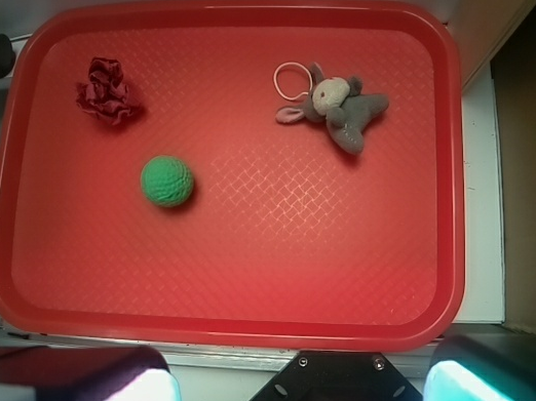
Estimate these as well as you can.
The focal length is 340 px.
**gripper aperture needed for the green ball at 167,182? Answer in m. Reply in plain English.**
A grasp on the green ball at 167,182 requires a jaw opening of about 0.040 m.

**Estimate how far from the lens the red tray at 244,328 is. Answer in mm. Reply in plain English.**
The estimated depth of the red tray at 244,328 from the camera is 276 mm.

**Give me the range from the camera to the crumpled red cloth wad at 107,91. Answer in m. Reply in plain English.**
In this image, the depth of the crumpled red cloth wad at 107,91 is roughly 0.270 m.

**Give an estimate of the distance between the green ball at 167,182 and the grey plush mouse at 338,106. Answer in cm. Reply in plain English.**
Measured in 3D, the distance from the green ball at 167,182 to the grey plush mouse at 338,106 is 14.2 cm.

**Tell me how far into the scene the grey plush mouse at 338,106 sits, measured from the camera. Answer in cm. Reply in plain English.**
The z-distance from the camera to the grey plush mouse at 338,106 is 25.6 cm.

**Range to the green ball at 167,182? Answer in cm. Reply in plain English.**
The estimated depth of the green ball at 167,182 from the camera is 25.8 cm.

